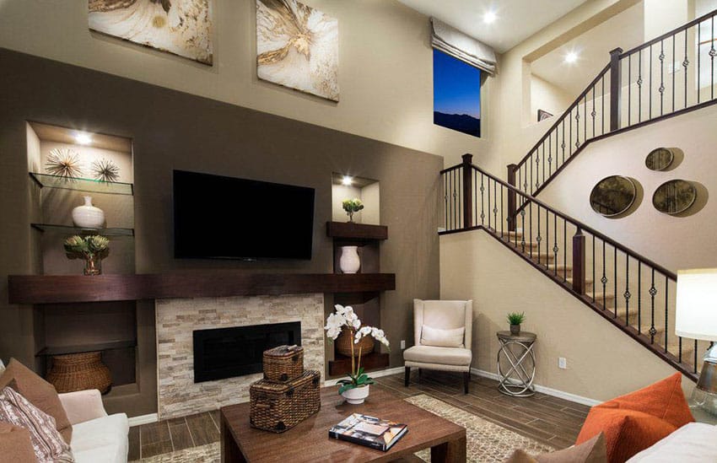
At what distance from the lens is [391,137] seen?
551 centimetres

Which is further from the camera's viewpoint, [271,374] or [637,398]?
[271,374]

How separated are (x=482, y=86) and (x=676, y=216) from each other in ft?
13.0

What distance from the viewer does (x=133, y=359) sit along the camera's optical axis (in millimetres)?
3604

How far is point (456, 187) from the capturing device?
19.1ft

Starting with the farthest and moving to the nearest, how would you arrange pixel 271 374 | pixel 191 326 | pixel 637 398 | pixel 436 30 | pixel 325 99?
pixel 436 30 > pixel 325 99 > pixel 191 326 > pixel 271 374 > pixel 637 398

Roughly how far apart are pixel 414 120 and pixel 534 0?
8.37ft

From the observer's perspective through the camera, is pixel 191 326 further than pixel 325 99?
No

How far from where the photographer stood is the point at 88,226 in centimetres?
324

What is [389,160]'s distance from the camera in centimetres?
520

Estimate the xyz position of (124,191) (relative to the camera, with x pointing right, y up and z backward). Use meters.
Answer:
(-2.26, 0.38, -3.60)

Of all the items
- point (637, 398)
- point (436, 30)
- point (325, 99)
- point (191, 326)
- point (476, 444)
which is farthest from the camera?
point (436, 30)

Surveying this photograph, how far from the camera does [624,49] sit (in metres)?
7.30

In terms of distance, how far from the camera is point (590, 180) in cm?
505

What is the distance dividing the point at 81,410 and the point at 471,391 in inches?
140

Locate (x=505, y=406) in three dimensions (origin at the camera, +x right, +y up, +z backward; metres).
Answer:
(1.47, -1.74, -3.72)

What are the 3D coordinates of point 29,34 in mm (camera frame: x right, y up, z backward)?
(-2890, 1724, -3275)

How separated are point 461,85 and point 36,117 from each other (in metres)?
6.01

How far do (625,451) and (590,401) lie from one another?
9.53 feet

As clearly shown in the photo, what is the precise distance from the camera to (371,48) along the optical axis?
5391 mm

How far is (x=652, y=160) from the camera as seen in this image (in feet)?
14.4

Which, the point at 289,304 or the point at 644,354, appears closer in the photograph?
the point at 644,354

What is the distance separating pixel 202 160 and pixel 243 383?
234 centimetres
